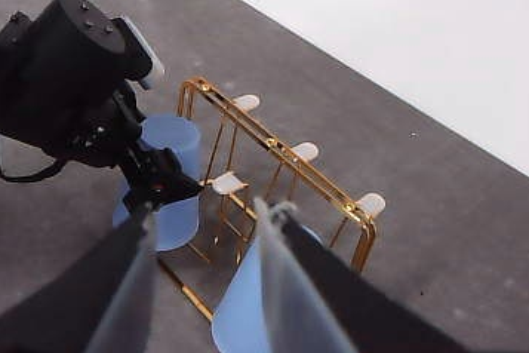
Q: Is the pale blue ribbed plastic cup at 163,131 sitting left or right of the fingertips?
A: left
Q: Does the TCP fall short of the pale blue ribbed plastic cup at 163,131 after 91 centimetres along its heading? Reply YES or NO.
A: NO
